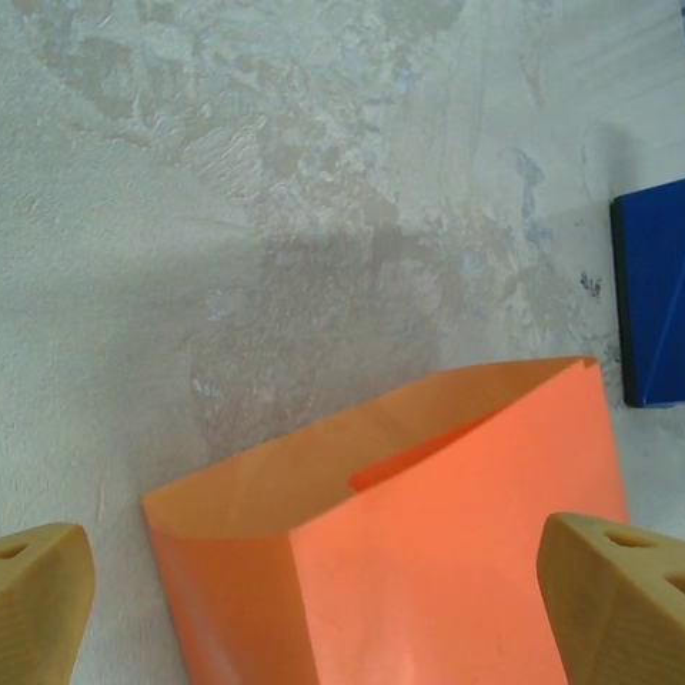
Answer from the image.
how much to nudge the hand left or right for the dispenser
No need to be exact. Don't use digits. Ten inches right.
How far must the jaws travel forward to reach the level of the dispenser? No need to be exact. Don't use digits. Eleven inches.
